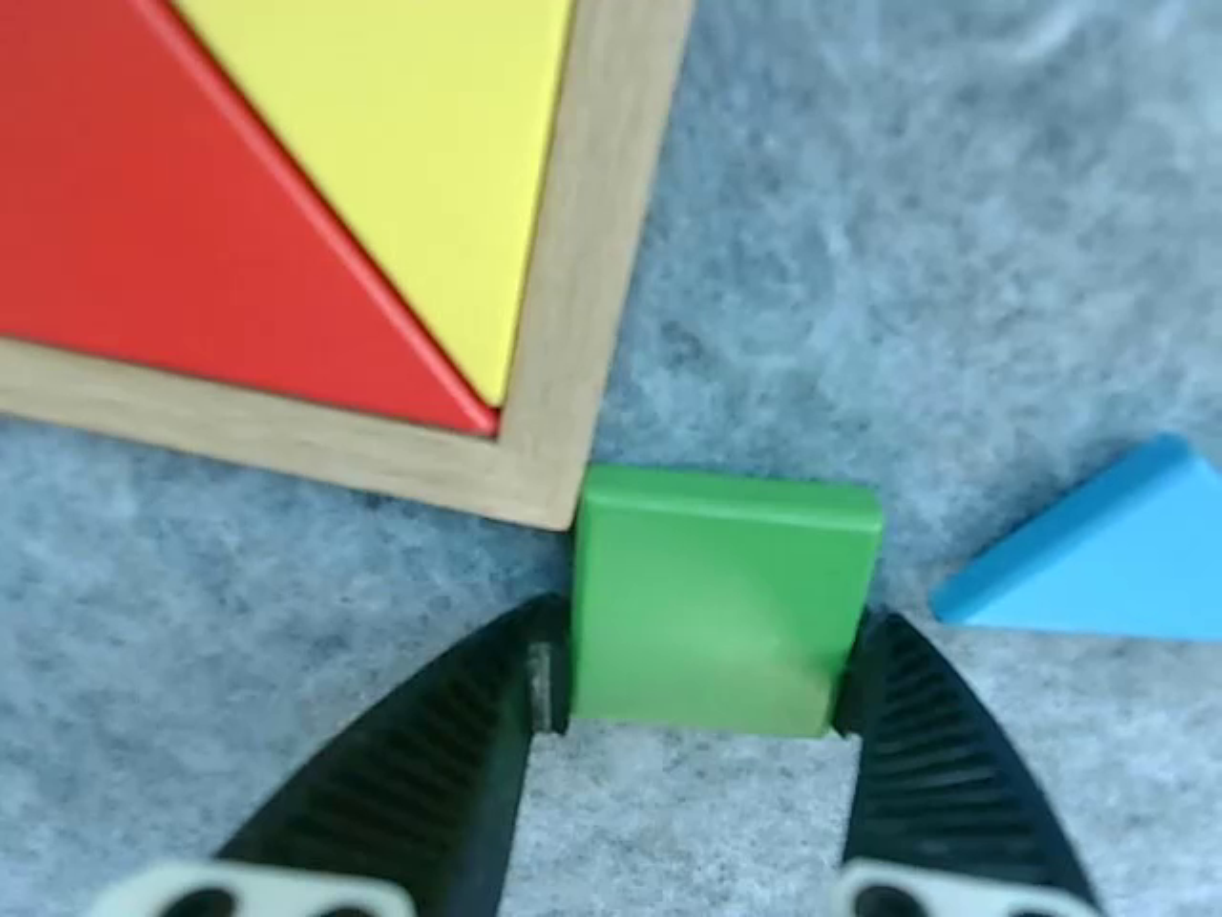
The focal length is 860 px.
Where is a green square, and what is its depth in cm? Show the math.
Position in the image: (718, 591)
Edges: (576, 590), (859, 614)
Apparent span = √((859 − 576)² + (614 − 590)²) = 284 px
True span ≈ 3.5 cm
Distance = focal length × true span ÷ apparent span = 860 × 3.5 ÷ 284 = 10.6 cm
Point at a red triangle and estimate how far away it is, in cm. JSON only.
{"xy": [167, 239], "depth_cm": 8.5}
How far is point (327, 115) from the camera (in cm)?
7.8
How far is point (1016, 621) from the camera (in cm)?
10.6
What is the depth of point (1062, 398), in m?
0.096
